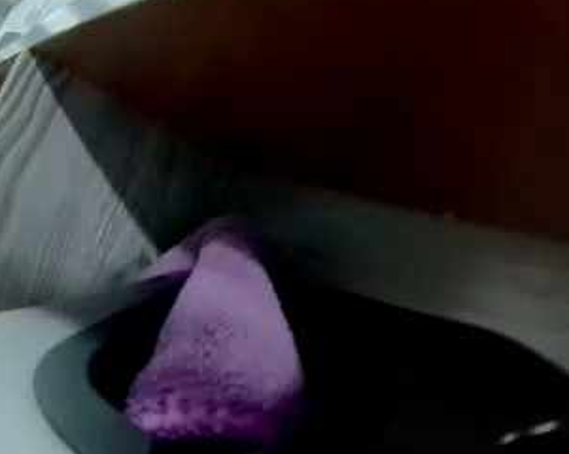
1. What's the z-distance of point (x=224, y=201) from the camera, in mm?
178 millimeters.
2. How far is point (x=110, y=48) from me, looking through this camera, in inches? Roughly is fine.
Close to 2 inches.
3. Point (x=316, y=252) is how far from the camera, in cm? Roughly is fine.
16 centimeters, roughly.
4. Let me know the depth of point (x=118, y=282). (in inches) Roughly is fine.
Point (x=118, y=282) sits about 5 inches away.
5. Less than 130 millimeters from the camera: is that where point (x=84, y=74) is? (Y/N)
Y
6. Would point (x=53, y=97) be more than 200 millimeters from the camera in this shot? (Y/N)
N
